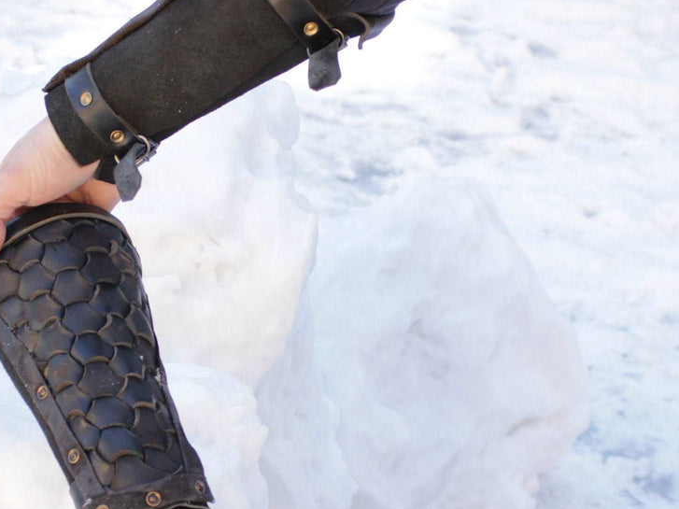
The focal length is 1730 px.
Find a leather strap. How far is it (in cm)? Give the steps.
Pixel: (110, 133)
Edge pixels: (75, 71), (140, 189)
Span in the image = √((140 − 75)² + (189 − 71)²) = 135 px
True span ≈ 8.3 cm
Depth = focal length × true span / span in the image = 1730 × 8.3 / 135 = 106.4 cm
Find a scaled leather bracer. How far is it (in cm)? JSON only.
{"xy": [92, 372], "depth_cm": 113.5}
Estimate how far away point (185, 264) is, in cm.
155.3
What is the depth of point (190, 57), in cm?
105.7
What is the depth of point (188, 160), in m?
1.57
